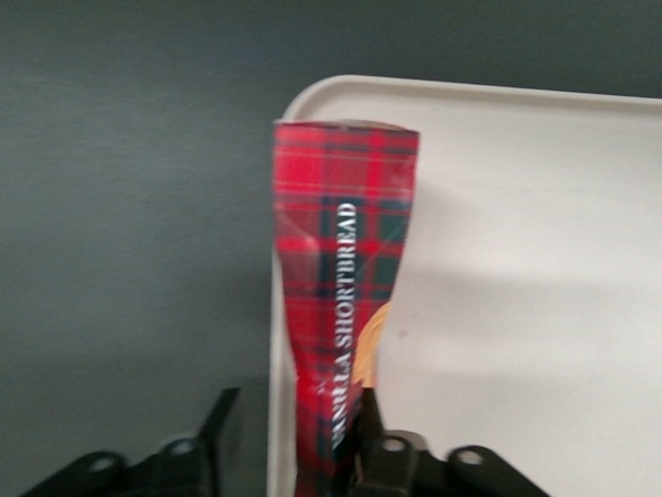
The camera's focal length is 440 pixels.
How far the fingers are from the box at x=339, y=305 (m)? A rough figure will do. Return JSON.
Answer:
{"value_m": 0.06}
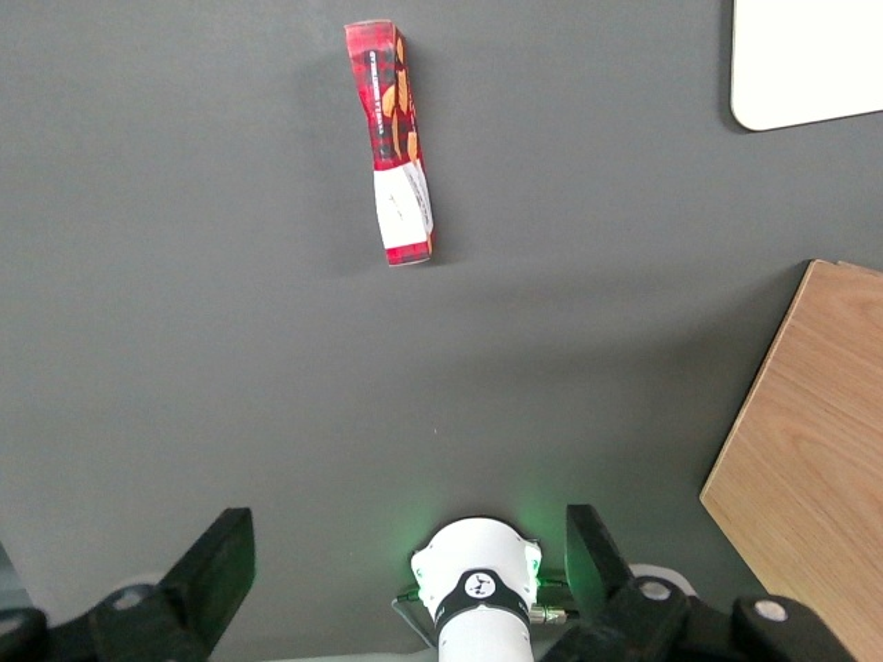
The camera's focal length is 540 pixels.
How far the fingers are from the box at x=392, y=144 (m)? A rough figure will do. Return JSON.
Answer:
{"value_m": 0.38}
